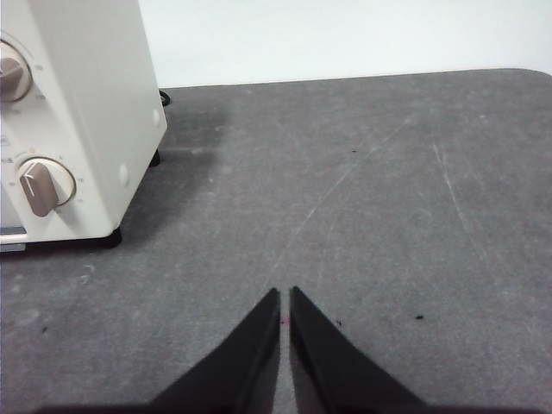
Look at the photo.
**Question:** Identify the one closer to the camera: the point at (389, 323) or the point at (291, 208).
**Answer:** the point at (389, 323)

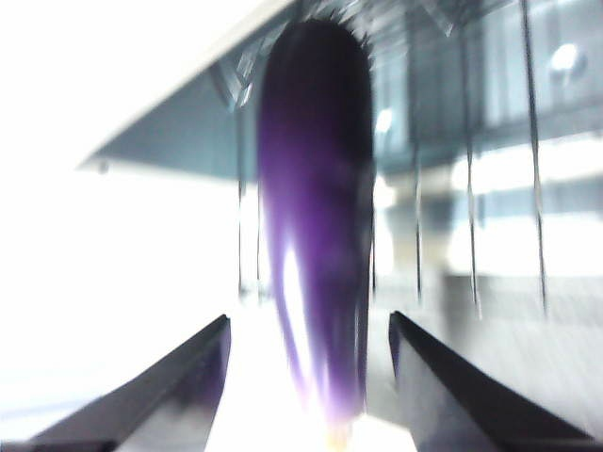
**Question:** Identify the one closer to the camera: the point at (570, 316) or the point at (400, 381).
**Answer:** the point at (400, 381)

